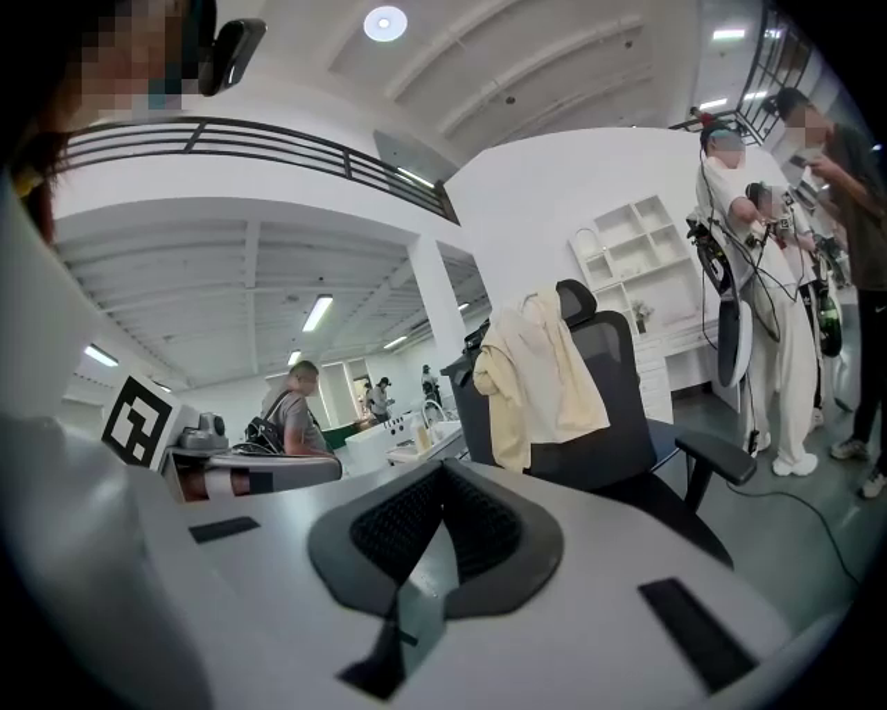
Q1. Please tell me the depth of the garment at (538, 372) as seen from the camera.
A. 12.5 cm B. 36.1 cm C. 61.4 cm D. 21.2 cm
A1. C

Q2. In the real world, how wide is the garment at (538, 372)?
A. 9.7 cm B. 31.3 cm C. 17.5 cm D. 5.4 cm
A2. B

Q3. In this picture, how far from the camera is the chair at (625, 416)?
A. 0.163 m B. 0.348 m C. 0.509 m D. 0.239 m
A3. C

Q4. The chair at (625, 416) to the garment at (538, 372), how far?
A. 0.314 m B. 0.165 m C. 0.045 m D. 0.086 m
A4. A

